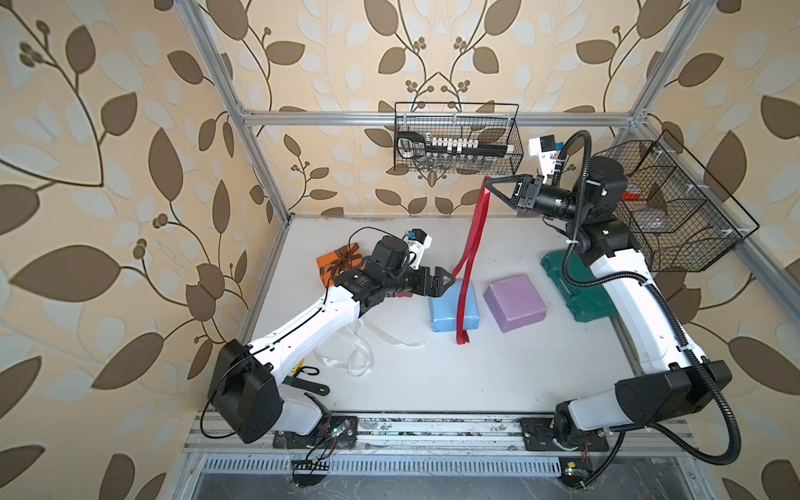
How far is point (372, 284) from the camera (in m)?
0.58
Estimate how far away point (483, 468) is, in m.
0.71
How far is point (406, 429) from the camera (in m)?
0.77
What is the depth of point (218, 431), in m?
0.77
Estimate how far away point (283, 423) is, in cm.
53.6
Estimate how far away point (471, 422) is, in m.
0.78
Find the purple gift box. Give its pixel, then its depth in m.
(514, 302), 0.902 m
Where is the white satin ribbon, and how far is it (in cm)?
(360, 359), 87.0 cm
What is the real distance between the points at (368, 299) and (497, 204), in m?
0.81
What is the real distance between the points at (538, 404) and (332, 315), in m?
0.62
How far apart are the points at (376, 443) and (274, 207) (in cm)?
90.1
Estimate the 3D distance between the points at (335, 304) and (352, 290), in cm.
4.7
